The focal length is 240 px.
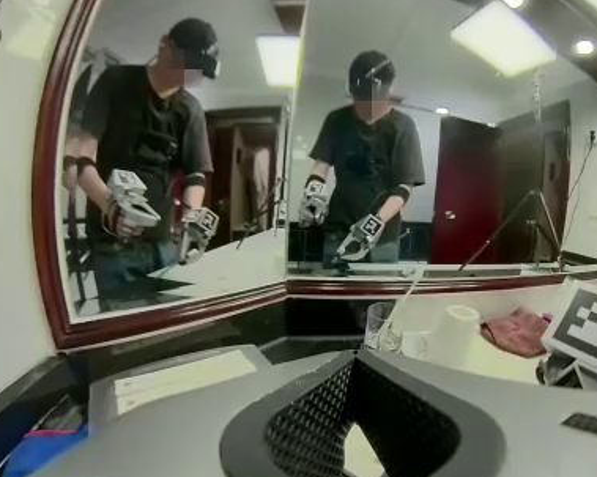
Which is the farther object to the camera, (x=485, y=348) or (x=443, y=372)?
(x=485, y=348)

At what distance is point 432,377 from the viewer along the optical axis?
0.236 feet

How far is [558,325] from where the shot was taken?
10.0 centimetres

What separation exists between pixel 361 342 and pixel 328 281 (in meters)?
0.155

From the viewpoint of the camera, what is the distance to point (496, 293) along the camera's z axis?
45.6 cm

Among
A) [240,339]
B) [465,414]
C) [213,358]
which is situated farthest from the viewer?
[240,339]

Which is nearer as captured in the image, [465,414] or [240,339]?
[465,414]

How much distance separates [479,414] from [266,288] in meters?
0.423

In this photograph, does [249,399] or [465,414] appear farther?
[249,399]

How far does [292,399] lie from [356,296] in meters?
0.427

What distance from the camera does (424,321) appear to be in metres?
0.480

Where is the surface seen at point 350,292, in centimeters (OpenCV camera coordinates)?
(10.4, 11.1, 47.3)

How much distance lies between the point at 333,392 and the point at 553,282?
2.655ft

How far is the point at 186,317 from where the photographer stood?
360 millimetres

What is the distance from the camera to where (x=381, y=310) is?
453 millimetres

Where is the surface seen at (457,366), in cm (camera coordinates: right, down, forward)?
(29.5, 25.4, 35.9)

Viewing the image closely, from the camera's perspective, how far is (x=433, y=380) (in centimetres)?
7.0

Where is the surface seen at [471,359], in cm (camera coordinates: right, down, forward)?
(33.9, 25.5, 36.9)

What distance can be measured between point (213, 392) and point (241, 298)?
14.00 inches

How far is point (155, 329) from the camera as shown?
33.0cm

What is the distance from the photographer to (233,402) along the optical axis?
0.068 meters

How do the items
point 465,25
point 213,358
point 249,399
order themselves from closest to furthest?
point 249,399
point 213,358
point 465,25

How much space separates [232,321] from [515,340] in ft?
1.966
